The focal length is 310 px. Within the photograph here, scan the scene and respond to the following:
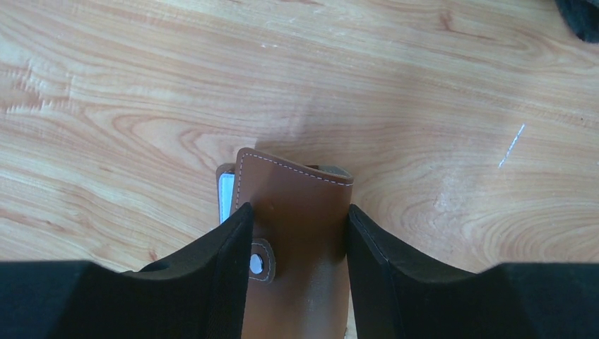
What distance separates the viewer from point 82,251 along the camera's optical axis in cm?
20.0

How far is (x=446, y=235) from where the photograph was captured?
15.8 centimetres

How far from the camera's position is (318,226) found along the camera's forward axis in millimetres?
127

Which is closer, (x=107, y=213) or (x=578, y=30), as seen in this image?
(x=578, y=30)

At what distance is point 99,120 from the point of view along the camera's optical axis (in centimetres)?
17.8

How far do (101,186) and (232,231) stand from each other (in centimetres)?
13.1

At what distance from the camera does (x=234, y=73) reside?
0.159 metres

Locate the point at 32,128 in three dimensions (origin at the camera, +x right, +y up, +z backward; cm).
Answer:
(-16.9, 2.8, -18.7)

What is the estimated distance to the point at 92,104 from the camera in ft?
0.580

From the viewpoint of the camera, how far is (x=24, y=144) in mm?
190

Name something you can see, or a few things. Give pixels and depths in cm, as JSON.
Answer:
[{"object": "card holder", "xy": [297, 180], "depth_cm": 12.6}]

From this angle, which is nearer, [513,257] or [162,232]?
[513,257]

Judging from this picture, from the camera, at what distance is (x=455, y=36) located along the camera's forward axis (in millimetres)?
139

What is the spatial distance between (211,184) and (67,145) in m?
0.096

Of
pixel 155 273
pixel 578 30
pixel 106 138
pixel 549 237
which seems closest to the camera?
pixel 155 273

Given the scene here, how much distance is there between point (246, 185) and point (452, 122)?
10.2 cm

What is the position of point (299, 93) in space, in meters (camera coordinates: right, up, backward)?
(-0.003, 0.040, -0.156)

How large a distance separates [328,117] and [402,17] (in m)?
0.057
